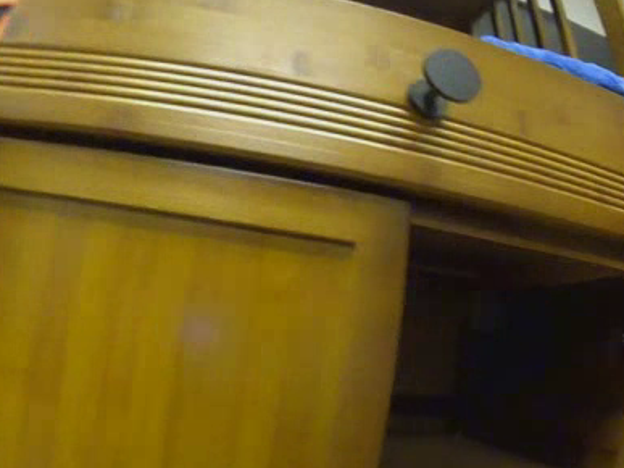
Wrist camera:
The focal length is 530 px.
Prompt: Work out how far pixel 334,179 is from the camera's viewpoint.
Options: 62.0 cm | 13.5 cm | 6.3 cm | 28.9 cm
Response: 28.9 cm

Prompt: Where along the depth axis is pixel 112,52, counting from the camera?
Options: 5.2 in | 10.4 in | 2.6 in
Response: 10.4 in

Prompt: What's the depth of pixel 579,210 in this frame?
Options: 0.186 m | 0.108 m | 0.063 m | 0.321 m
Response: 0.321 m

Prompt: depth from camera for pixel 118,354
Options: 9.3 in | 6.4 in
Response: 9.3 in

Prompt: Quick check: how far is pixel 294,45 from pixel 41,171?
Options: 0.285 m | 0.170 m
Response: 0.170 m

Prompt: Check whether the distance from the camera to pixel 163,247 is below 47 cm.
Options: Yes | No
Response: Yes

